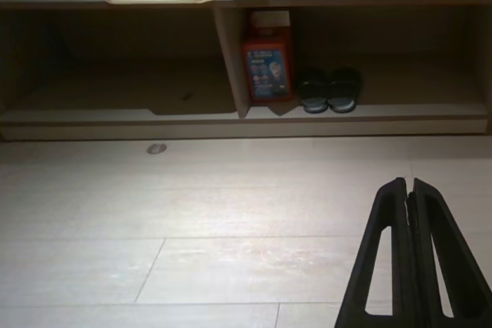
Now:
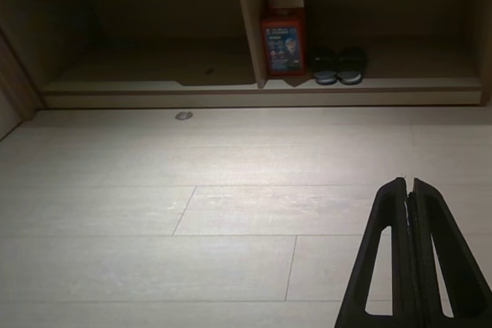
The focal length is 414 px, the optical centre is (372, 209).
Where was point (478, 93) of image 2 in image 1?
[484, 121]
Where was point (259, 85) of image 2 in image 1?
[240, 114]
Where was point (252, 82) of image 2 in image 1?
[233, 110]
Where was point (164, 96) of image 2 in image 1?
[134, 127]
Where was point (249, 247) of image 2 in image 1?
[223, 321]
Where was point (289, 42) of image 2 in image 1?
[274, 66]
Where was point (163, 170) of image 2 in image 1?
[129, 218]
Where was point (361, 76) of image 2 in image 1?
[355, 103]
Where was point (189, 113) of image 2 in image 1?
[163, 146]
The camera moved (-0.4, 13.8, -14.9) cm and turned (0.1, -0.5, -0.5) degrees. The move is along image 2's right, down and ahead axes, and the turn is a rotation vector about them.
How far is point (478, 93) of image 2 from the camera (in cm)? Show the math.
Match in image 1: (484, 121)
Lens distortion: small
With the camera's turn undone = (484, 121) rotated by (-0.1, 0.5, 0.5) degrees = (489, 123)
Shift in y = 123 - 93 = 30 px
Pixels from centre = 123 - 209 = -86 px
Depth = (focal length * move down - pixels from centre * move ahead) / shift = (414 * 13.8 - (-86) * (-14.9)) / 30 = (5713.2 - 1281.4) / 30 = 4431.8 / 30 = 147.7 cm
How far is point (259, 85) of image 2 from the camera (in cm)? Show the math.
Match in image 1: (240, 114)
Lens distortion: small
With the camera's turn undone = (240, 114) rotated by (-0.1, 0.5, 0.5) degrees = (245, 114)
Shift in y = 114 - 85 = 29 px
Pixels from centre = 114 - 209 = -95 px
Depth = (focal length * move down - pixels from centre * move ahead) / shift = (414 * 13.8 - (-95) * (-14.9)) / 29 = (5713.2 - 1415.5) / 29 = 4297.7 / 29 = 148.2 cm
